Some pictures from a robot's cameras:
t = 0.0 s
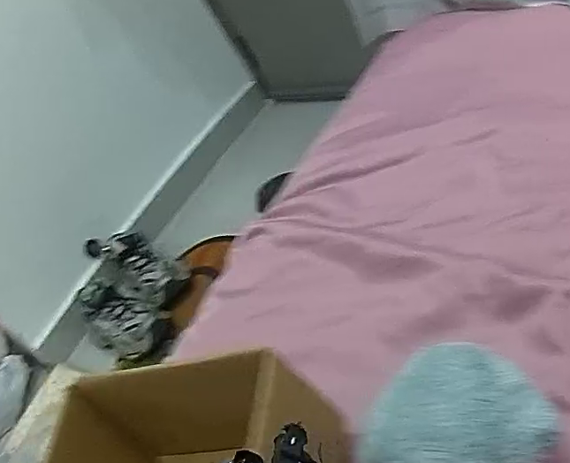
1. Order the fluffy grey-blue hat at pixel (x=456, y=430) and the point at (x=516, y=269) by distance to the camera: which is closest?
fluffy grey-blue hat at pixel (x=456, y=430)
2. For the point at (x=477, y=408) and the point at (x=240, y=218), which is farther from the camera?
point at (x=240, y=218)
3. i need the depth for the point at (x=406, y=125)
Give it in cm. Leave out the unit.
56
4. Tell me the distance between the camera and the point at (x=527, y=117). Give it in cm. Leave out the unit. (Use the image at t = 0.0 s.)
49
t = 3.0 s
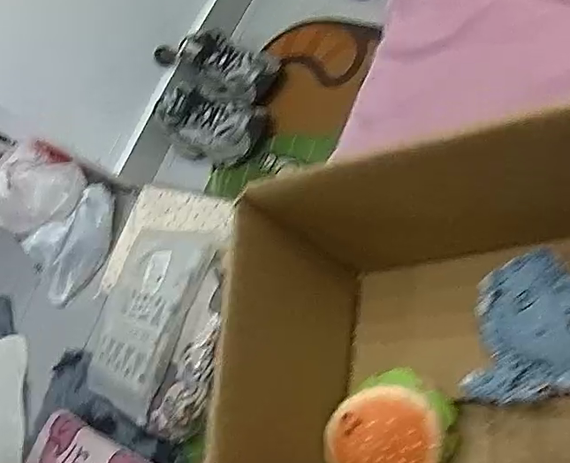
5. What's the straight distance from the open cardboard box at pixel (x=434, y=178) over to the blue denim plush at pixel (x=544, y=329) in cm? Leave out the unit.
7
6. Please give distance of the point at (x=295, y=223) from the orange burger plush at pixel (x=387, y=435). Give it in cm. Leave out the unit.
10
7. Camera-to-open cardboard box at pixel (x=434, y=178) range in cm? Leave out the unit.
25
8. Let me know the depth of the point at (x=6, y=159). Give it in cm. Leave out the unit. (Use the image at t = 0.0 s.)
129
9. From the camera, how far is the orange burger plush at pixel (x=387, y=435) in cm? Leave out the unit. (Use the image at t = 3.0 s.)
25
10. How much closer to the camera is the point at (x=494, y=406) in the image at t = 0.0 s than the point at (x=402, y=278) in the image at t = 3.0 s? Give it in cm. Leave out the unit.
5
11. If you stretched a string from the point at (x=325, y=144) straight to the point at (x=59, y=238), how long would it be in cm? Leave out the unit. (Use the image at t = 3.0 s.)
56
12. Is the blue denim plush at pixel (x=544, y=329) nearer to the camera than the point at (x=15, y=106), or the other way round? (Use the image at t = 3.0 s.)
blue denim plush at pixel (x=544, y=329)
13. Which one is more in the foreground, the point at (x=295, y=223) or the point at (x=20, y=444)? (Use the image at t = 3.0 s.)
point at (x=295, y=223)
